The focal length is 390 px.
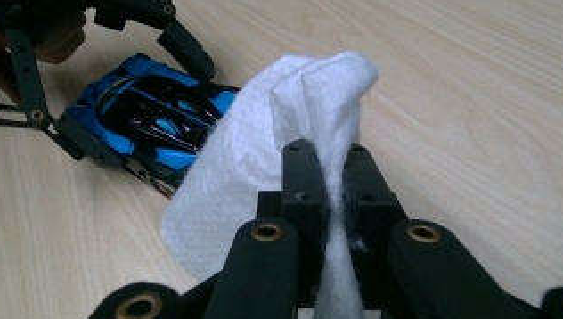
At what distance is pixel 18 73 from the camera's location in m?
0.185

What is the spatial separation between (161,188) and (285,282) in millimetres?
162

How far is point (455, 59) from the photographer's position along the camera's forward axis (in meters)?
0.220

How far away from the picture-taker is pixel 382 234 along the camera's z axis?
78 millimetres

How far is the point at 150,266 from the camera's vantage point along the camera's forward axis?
0.185 metres

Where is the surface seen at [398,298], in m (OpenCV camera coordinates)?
(0.019, 0.023, 0.064)

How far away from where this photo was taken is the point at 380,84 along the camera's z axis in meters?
0.222

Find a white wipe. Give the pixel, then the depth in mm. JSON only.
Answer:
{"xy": [280, 132], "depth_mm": 116}

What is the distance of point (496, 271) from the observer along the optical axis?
0.149 meters

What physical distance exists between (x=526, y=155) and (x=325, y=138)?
0.124 meters

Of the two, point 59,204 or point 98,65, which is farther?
point 98,65

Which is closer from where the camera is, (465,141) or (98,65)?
(465,141)

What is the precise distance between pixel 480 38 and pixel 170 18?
18.4cm

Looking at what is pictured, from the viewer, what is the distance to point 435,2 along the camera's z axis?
25.6 cm

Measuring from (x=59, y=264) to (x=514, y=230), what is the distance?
0.691 feet

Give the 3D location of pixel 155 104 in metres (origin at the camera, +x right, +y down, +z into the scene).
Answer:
(-0.069, -0.030, 0.210)

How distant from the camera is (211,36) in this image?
29.3 centimetres
